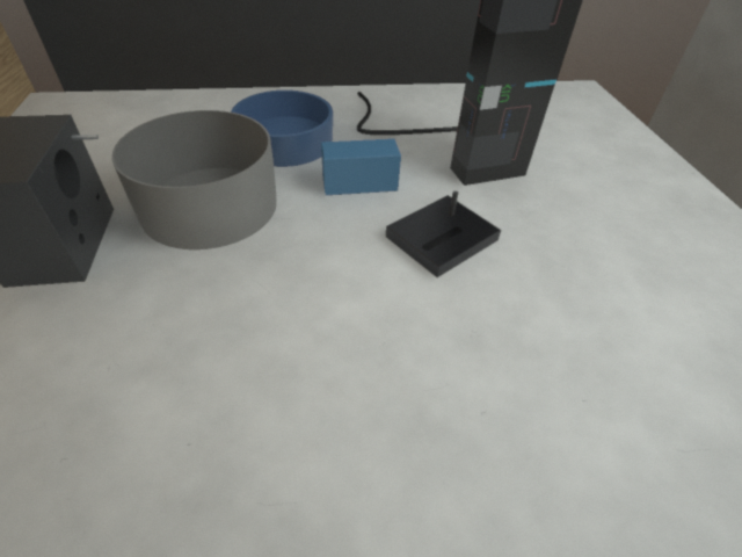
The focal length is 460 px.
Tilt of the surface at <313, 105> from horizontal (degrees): 87
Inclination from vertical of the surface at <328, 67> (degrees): 0
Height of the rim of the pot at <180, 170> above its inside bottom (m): 0.069
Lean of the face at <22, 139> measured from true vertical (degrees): 90
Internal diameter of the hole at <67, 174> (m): 0.042
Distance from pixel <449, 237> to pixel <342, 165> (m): 0.137
